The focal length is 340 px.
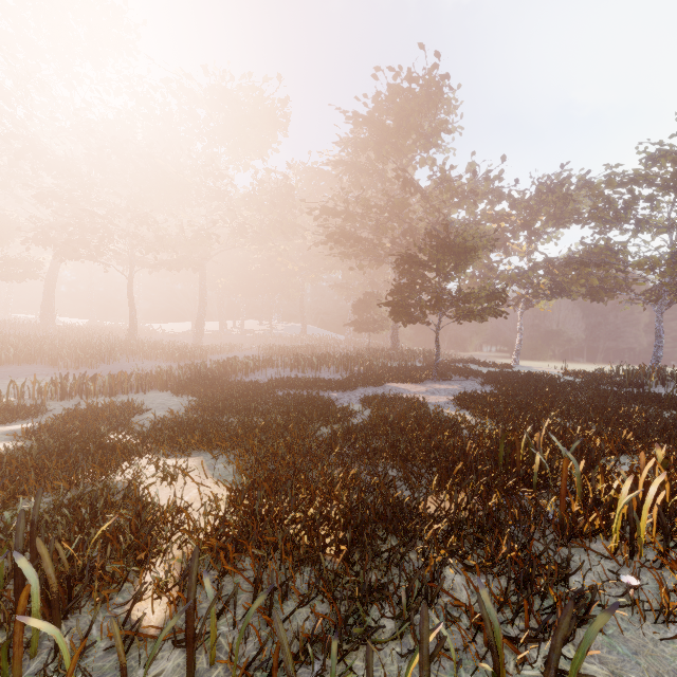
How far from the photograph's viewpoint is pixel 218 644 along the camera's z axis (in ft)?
10.4

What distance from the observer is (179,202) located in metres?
38.5

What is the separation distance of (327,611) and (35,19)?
62.5 metres

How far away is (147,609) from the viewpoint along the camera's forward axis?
3.58 m

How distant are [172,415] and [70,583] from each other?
291 inches

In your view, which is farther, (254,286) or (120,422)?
(254,286)

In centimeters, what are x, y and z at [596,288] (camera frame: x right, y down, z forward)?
(2309, -450, 3034)

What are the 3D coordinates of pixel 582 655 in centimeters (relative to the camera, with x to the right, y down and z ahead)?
(166, 215, 230)

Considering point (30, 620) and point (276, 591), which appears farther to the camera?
point (276, 591)

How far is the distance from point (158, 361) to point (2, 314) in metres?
52.6

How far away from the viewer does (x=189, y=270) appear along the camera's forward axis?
192 feet

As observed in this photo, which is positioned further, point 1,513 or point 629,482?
point 1,513

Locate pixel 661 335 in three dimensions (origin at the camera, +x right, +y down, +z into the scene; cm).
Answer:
(2566, -21, 2688)

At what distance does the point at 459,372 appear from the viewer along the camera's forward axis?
21438 mm

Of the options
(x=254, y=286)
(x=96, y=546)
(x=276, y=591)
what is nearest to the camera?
(x=276, y=591)

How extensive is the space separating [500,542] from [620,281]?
30.5m

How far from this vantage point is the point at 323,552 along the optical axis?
4.02 meters

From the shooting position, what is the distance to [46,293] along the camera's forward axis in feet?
138

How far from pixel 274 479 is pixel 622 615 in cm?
495

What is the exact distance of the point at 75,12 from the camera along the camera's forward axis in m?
35.4

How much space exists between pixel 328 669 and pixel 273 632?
1.98 ft

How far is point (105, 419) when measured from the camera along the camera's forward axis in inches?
388

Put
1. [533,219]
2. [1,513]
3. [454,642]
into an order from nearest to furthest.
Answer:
[454,642] → [1,513] → [533,219]
